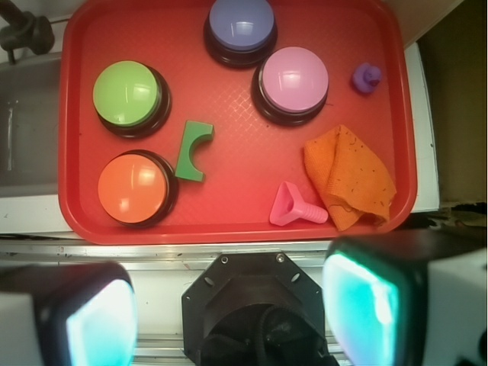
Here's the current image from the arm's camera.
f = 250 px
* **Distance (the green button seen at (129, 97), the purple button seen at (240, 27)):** 5.7 inches
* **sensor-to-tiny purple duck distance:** 11.4 inches
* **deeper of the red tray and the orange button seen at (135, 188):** the red tray
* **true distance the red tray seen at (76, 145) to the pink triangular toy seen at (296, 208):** 10.4 inches
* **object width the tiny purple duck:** 1.2 inches
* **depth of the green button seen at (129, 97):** 10.4 inches
